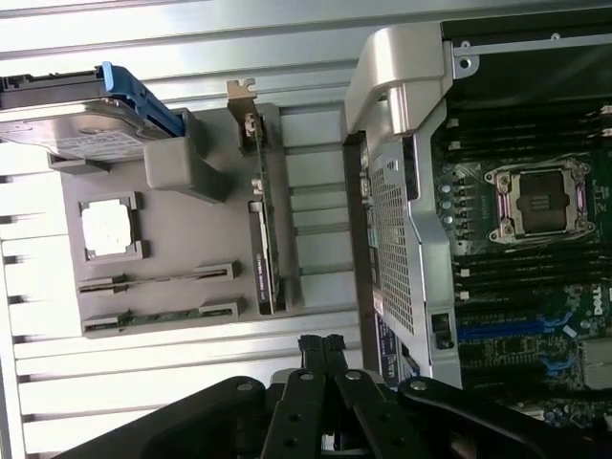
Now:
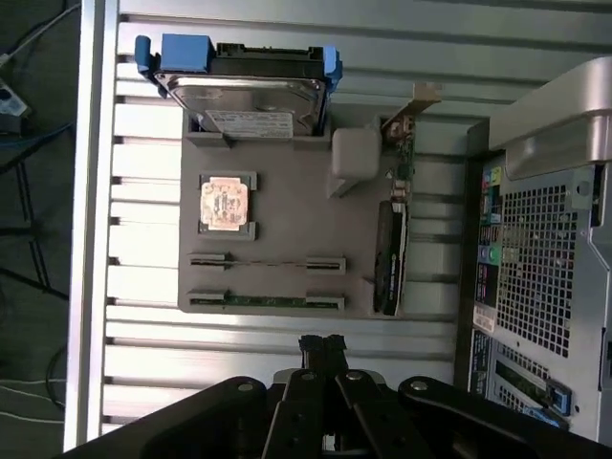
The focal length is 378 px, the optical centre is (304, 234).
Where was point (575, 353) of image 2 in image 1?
[416, 329]
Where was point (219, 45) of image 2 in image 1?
[5, 79]
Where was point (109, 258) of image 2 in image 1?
[9, 298]
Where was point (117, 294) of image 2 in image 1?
[23, 331]
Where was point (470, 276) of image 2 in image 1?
[364, 261]
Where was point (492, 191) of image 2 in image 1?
[366, 173]
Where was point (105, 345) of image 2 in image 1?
[19, 384]
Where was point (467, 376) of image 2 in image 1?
[377, 361]
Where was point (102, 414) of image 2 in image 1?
[27, 453]
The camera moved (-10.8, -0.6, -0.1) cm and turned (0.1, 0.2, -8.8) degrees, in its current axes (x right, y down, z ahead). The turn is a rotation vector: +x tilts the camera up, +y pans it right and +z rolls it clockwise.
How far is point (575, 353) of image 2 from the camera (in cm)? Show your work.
In image 1: (416, 329)
Lens distortion: small
Corrected for the turn = (416, 329) rotated by (-0.1, -0.2, 8.8) degrees = (399, 346)
Parallax in x = 399 - 575 = -176 px
Pixels from centre = 399 - 304 = 95 px
Depth = (focal length * move right - pixels from centre * move ahead) / parallax = (378 * (-10.8) - 95 * (-0.1)) / (-176) = (-4082.4 - (-9.5)) / (-176) = -4072.9 / (-176) = 23.1 cm
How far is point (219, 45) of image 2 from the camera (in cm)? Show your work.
In image 1: (5, 79)
Lens distortion: small
Corrected for the turn = (5, 79) rotated by (-0.1, -0.2, 8.8) degrees = (30, 35)
Parallax in x = 30 - 219 = -189 px
Pixels from centre = 30 - 304 = -274 px
Depth = (focal length * move right - pixels from centre * move ahead) / parallax = (378 * (-10.8) - (-274) * (-0.1)) / (-189) = (-4082.4 - 27.4) / (-189) = -4109.8 / (-189) = 21.7 cm
